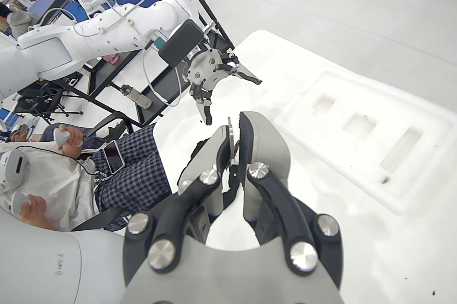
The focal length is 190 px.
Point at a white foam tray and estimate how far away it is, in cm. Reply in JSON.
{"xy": [385, 138], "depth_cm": 35.1}
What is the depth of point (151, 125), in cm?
88.7
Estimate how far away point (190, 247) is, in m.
0.062
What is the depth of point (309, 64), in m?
0.537
